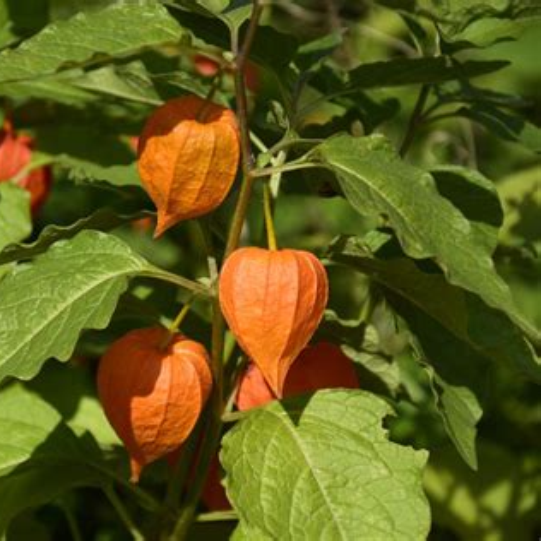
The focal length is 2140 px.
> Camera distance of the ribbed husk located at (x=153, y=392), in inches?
27.9
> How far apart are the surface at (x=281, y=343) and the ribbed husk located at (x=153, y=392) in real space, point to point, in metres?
0.050
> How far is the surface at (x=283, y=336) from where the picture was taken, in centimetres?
68.4
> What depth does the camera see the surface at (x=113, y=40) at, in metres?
0.692
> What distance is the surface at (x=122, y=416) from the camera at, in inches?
28.2
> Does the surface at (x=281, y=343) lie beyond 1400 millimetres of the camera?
no
